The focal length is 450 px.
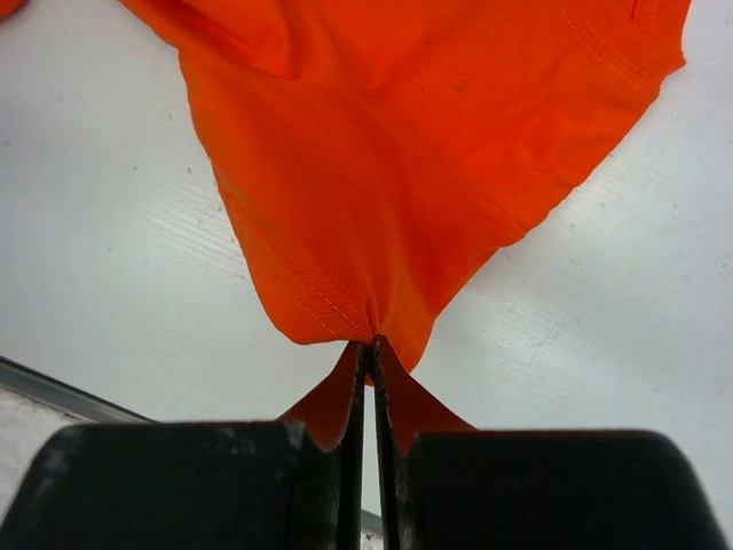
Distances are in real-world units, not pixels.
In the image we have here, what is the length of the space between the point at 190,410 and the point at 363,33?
261mm

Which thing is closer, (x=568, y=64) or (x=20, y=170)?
(x=568, y=64)

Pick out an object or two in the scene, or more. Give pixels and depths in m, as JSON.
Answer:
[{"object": "cloth", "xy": [389, 172], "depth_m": 0.237}]

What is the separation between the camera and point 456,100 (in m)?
0.238

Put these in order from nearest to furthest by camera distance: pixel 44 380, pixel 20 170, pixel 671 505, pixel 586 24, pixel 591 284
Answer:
1. pixel 671 505
2. pixel 586 24
3. pixel 591 284
4. pixel 20 170
5. pixel 44 380

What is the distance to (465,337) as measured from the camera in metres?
0.276

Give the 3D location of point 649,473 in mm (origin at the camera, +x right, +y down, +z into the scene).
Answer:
(20, 14, 32)

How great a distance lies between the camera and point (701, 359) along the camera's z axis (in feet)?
0.863

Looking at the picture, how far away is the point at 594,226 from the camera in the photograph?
10.04 inches

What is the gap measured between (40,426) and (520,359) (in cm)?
32.9

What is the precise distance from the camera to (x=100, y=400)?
0.317 m

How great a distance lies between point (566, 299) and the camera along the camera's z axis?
26.5 cm

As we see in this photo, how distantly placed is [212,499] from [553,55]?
0.844 feet

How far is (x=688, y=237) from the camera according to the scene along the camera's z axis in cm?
25.1

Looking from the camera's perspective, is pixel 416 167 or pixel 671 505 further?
pixel 416 167

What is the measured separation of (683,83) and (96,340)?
0.389 m

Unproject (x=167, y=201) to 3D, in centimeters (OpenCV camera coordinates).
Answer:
(-13.0, -5.1, 27.9)

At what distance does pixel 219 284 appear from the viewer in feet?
0.943
